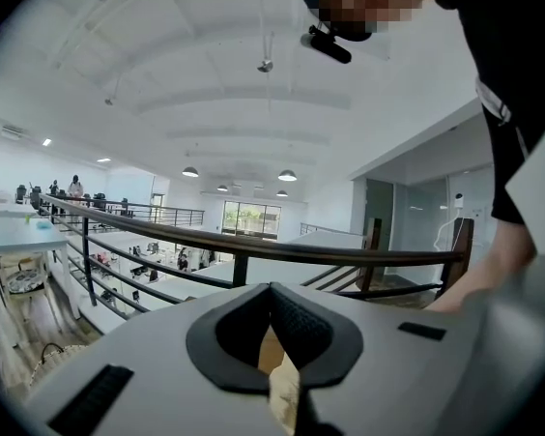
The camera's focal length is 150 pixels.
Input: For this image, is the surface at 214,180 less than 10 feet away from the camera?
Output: No
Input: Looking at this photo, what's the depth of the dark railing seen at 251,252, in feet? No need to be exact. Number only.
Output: 2
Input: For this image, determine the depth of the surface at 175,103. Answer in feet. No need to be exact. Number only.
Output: 9
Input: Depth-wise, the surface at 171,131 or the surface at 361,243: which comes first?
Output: surface at 361,243
